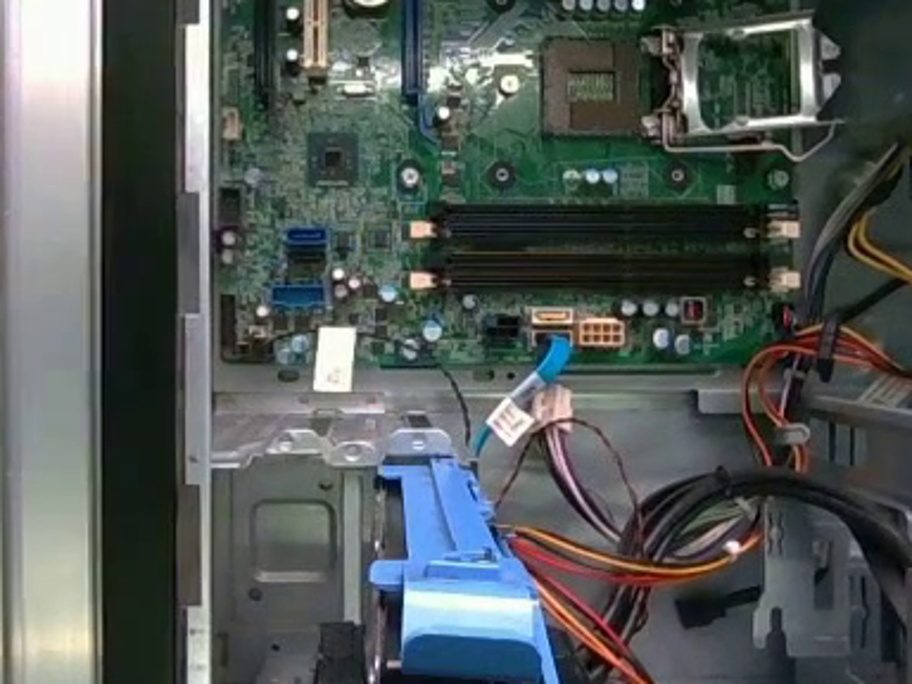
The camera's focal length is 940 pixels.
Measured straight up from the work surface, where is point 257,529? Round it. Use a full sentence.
Point 257,529 is 0.00 m above the work surface.
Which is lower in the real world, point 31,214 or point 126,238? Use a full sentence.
The one that's lower is point 31,214.
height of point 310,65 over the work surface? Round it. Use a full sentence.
Measured up from the work surface, point 310,65 is at 0.03 m.
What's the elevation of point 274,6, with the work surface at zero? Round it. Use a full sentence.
Point 274,6 is 0.02 m above the work surface.
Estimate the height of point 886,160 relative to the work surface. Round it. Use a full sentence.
Measured up from the work surface, point 886,160 is at 0.02 m.
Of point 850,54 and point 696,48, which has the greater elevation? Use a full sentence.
Of point 850,54 and point 696,48, point 850,54 is higher.
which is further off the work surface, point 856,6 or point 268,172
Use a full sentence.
Of point 856,6 and point 268,172, point 856,6 is higher.
